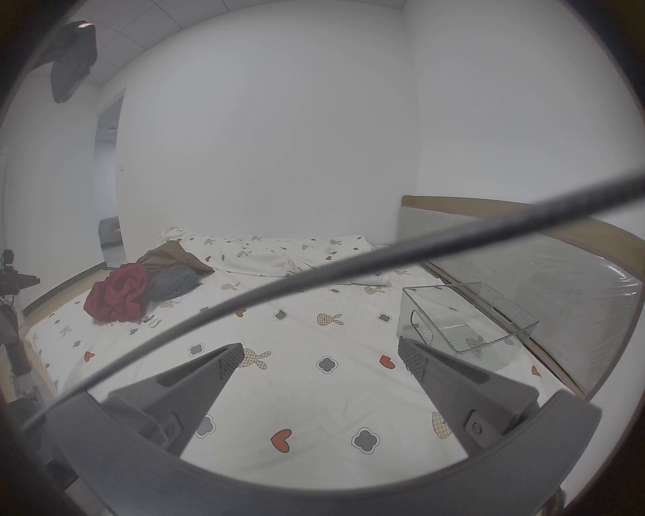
The depth of point <273, 125> is 109.0cm.
The camera sees point <371, 344> at a depth of 42.2cm.
The z-distance from the camera to point <202, 249> is 103.5cm.
Measured from the camera, the farther of point <182, 340> and point <213, 139> is point <213, 139>.
A straight line from point <182, 340> to point <202, 249> would be 82.2cm long.
